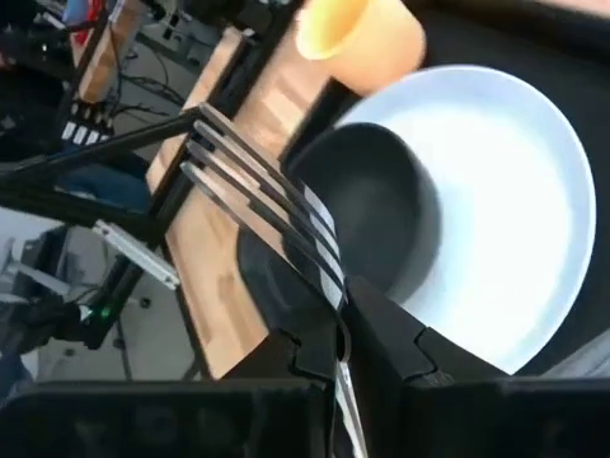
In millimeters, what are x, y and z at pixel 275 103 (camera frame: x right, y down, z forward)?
(-39, -165, 545)

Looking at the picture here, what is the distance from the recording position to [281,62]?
0.558 metres

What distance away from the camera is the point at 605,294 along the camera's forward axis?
9.28 inches

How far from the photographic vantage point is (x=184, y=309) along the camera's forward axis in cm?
58.0

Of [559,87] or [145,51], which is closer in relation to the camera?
[559,87]

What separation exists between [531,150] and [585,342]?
129mm

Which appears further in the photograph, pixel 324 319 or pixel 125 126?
pixel 125 126

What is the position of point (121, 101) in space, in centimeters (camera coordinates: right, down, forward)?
(-71.8, -50.0, 161.7)

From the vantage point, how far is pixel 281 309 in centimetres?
43.0

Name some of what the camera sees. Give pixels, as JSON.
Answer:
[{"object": "metal fork", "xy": [267, 205]}]

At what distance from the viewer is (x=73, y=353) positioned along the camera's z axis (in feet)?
9.659

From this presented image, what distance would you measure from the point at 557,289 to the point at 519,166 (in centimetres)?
8.9

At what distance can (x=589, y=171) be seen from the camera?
250mm

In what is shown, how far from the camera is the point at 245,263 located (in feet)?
1.563

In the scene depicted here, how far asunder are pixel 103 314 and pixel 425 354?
0.786 m

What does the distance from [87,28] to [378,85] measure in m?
1.540

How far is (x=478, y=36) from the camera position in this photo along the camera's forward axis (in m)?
0.342
